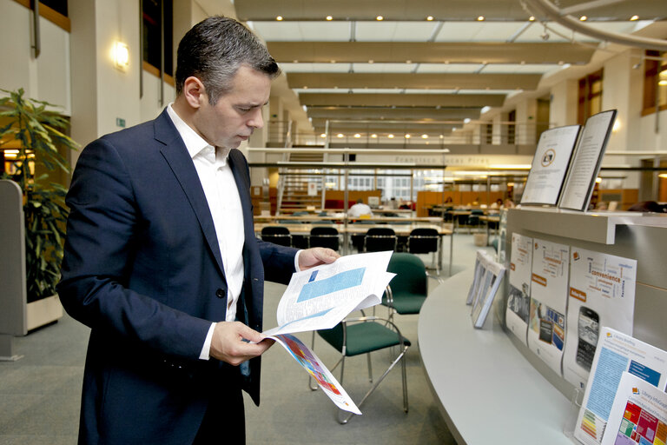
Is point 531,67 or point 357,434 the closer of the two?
point 357,434

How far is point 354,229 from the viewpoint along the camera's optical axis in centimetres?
741

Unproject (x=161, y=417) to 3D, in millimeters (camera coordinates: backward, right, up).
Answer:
(-1017, -413, -470)

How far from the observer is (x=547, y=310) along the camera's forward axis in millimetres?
1427

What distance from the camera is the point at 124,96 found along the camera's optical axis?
6355mm

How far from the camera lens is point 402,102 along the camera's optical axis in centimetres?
1673

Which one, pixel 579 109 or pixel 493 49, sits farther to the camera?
pixel 579 109

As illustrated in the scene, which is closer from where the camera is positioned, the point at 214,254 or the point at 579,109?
the point at 214,254

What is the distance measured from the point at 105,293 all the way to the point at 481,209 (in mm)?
14800

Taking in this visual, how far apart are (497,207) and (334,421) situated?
13.6 meters

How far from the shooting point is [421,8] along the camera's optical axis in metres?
7.91

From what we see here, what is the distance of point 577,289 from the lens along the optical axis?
125cm

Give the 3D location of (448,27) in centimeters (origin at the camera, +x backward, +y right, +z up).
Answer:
(-1021, 279, 472)

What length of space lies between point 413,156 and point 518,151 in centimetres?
355

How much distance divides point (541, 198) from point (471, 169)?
1503cm

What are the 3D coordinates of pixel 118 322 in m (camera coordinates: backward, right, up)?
(-0.88, -0.45, -0.21)

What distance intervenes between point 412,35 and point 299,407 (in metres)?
10.3

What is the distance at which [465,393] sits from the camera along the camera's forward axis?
130cm

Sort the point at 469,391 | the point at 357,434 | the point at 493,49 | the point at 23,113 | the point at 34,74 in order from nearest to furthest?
the point at 469,391 < the point at 357,434 < the point at 23,113 < the point at 34,74 < the point at 493,49

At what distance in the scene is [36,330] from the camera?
13.5 ft

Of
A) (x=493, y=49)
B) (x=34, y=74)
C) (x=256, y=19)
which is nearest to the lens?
(x=34, y=74)

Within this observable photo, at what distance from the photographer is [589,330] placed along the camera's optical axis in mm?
1170

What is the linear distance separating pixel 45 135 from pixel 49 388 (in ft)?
7.24
